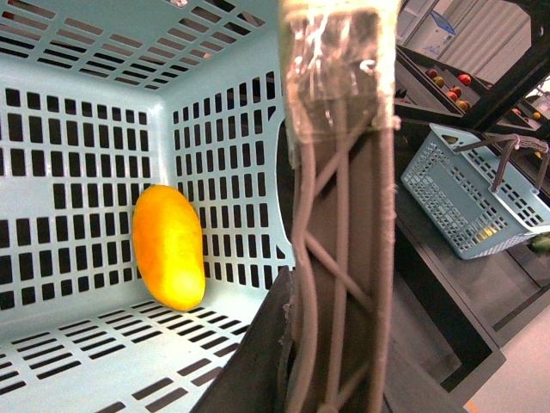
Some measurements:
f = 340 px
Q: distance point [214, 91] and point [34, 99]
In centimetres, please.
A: About 14.4 centimetres.
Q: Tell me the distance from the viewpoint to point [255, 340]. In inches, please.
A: About 2.8 inches.
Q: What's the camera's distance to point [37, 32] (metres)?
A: About 0.226 metres.
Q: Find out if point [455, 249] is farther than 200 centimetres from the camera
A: No.
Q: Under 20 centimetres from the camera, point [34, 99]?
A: No.
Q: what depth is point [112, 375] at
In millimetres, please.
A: About 218 millimetres.
